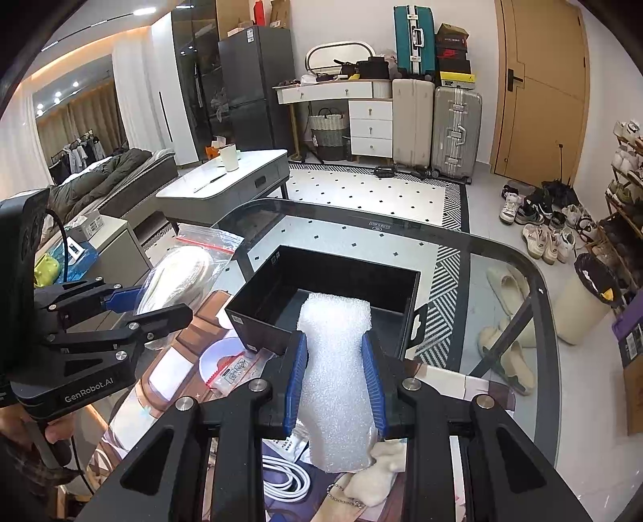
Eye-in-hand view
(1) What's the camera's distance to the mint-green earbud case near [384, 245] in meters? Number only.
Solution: No mint-green earbud case in this image
